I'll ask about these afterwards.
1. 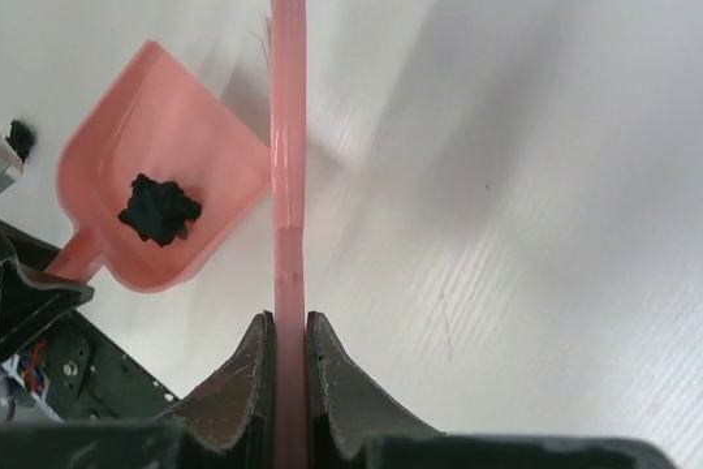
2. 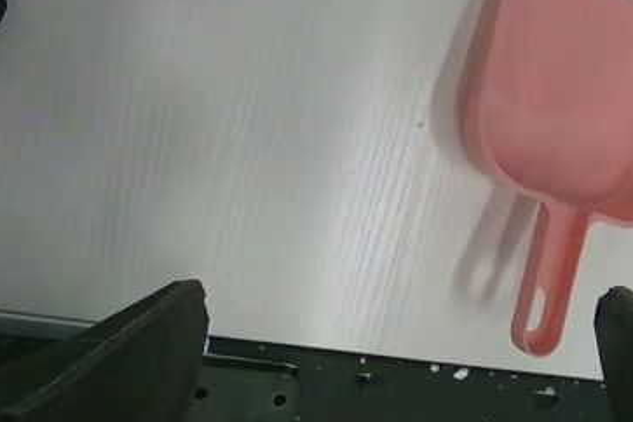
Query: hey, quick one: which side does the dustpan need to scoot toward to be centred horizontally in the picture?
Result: left
